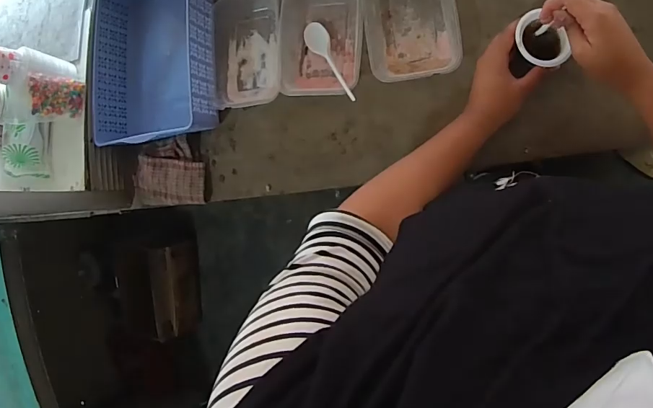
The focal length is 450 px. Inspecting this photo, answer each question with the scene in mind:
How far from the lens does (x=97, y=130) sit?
64.9 cm

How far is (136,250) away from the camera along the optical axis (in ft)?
4.891

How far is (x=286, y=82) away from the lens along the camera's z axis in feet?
1.997

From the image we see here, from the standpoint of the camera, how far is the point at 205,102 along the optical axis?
620 mm

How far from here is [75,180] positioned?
25.32 inches

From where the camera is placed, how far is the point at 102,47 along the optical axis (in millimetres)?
654

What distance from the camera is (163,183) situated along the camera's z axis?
0.678 metres

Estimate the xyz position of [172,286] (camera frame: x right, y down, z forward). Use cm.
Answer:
(-57.6, 31.3, 155.4)

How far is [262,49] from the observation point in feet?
2.096

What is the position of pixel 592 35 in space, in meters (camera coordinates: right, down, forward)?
(0.251, -0.159, 0.346)

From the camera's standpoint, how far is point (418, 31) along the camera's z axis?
0.562 meters
